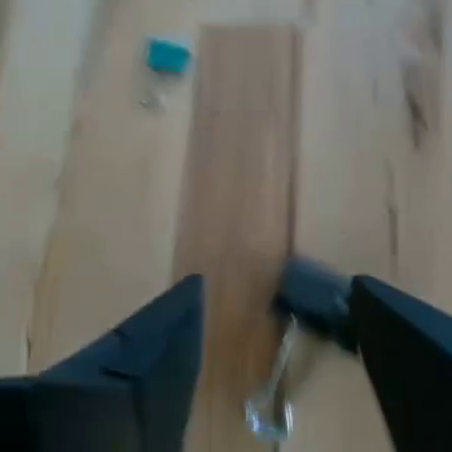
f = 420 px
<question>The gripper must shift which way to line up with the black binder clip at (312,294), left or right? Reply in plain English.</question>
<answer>The black binder clip at (312,294) lies to the gripper's right.</answer>
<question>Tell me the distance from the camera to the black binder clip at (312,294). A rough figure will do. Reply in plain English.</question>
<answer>Seen from the camera, the black binder clip at (312,294) lies at a depth of 5 inches.</answer>
